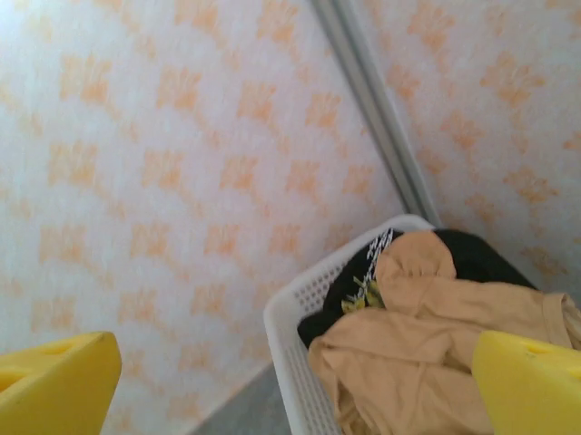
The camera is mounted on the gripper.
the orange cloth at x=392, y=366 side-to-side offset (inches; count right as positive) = 4
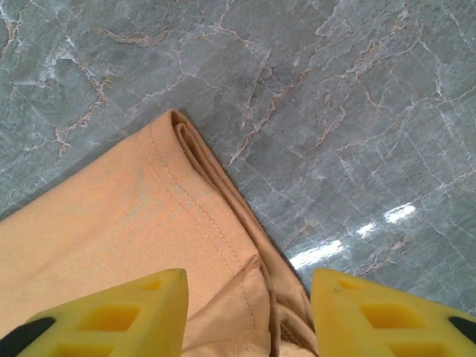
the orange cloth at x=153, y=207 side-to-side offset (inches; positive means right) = -2
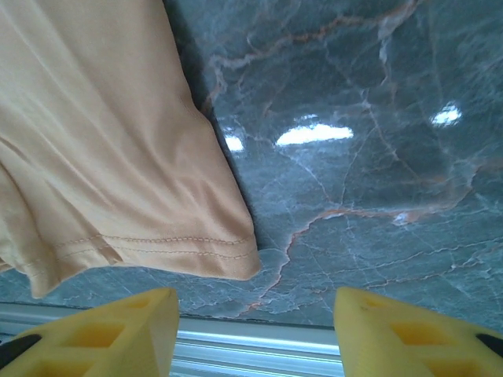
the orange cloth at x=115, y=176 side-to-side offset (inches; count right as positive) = -2
